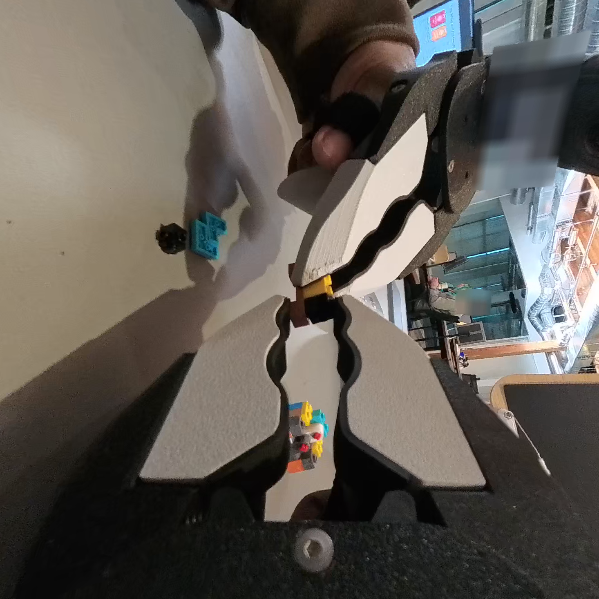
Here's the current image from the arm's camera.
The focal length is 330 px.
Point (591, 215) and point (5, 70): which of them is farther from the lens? Point (591, 215).
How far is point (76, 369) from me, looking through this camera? 108 mm.
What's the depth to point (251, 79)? 269 mm.
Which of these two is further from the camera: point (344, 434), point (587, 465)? Point (587, 465).
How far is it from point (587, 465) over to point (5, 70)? 691 mm.
